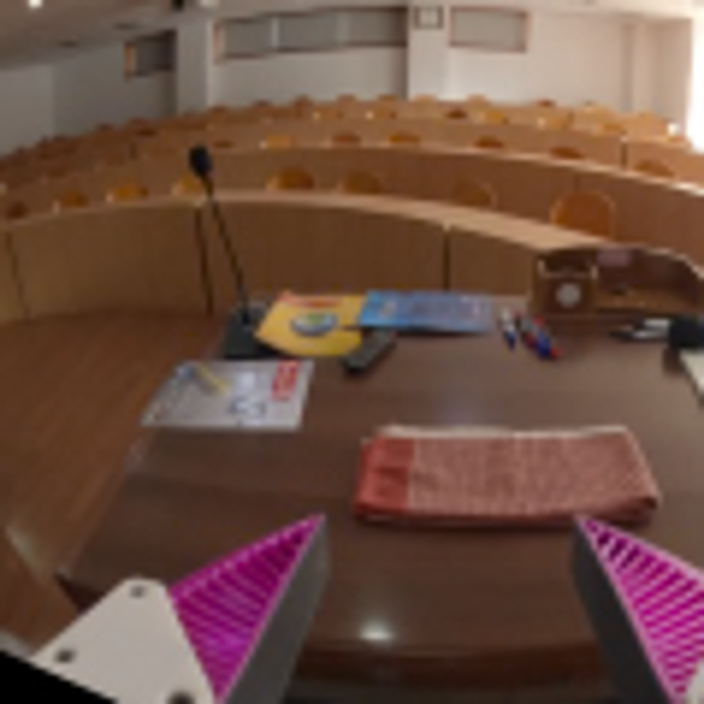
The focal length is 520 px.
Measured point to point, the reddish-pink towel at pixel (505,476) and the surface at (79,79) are 9319 millimeters apart.
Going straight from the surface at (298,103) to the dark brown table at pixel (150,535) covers 6745 millimeters.
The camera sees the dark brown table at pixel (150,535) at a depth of 604 millimeters.
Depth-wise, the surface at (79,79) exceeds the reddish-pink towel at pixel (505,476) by 6310 millimeters.
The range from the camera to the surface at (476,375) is 885 millimeters.
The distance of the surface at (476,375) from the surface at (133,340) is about 2822 millimeters.
